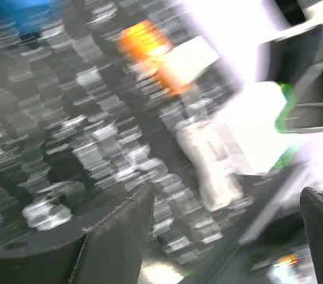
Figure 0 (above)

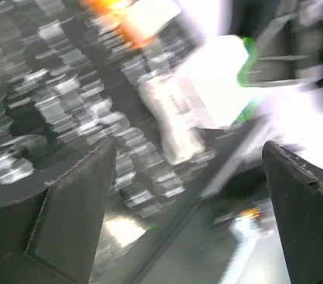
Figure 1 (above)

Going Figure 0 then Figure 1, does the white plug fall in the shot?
No
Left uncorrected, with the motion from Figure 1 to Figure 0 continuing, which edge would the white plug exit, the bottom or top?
Bottom
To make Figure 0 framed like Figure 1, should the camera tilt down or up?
Down
